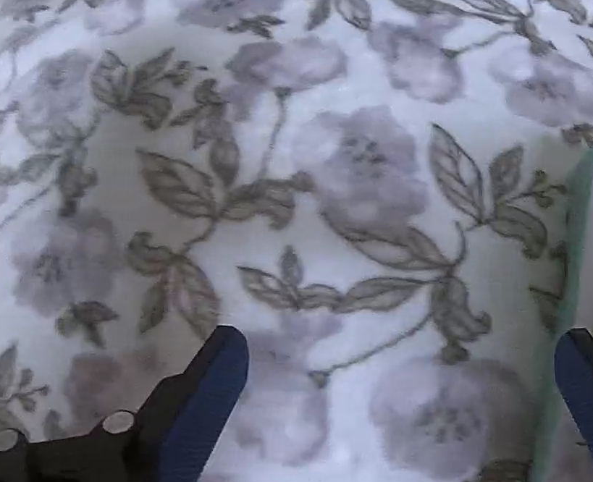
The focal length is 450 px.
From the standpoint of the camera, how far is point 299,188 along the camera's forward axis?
0.704ft

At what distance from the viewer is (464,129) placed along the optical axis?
8.59 inches

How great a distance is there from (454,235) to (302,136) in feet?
0.30

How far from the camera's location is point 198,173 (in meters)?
0.22

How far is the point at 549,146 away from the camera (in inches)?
8.32

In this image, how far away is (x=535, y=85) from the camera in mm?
223

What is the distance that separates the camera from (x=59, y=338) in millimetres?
199

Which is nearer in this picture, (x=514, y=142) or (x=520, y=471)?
(x=520, y=471)

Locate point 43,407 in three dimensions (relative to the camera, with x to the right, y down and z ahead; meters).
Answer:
(-0.133, 0.084, 0.189)

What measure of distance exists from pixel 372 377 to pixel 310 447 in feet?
0.14

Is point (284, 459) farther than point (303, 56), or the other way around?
point (303, 56)

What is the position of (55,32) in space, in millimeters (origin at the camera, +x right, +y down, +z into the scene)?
(-183, -141, 263)

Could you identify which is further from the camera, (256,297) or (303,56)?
(303,56)

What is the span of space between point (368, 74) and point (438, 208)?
0.09 meters

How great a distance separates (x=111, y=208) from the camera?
0.719 ft

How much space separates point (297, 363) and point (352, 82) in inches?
5.91

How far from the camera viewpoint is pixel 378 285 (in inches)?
7.74

